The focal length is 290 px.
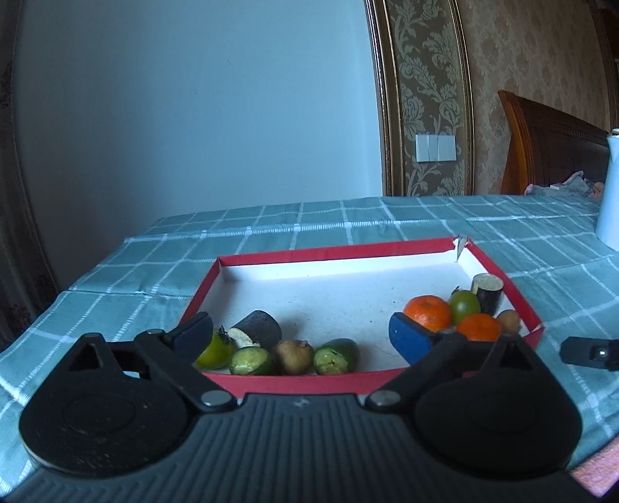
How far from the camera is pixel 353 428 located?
51 mm

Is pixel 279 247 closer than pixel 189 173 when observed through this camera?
Yes

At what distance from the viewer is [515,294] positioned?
0.22 m

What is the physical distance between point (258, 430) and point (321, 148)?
86.0cm

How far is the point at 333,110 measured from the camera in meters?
0.80

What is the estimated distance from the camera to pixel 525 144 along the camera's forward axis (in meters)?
0.83

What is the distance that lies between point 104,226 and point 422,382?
983 millimetres

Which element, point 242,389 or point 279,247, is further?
point 279,247

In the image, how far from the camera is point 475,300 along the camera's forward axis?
0.730ft

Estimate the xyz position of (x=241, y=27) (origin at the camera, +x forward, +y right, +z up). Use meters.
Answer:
(0.657, -0.175, 0.643)

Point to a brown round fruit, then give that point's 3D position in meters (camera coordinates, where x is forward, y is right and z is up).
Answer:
[294, 355], at (0.201, -0.004, -0.081)

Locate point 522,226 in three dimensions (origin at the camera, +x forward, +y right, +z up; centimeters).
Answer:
(42.6, 41.8, 3.7)

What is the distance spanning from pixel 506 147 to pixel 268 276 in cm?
119.8

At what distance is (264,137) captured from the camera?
0.80 meters

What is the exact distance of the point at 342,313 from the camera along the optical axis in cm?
27.7

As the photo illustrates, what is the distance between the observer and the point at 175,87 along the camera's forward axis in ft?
2.26

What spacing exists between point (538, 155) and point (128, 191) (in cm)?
154.6

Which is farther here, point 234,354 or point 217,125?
point 217,125
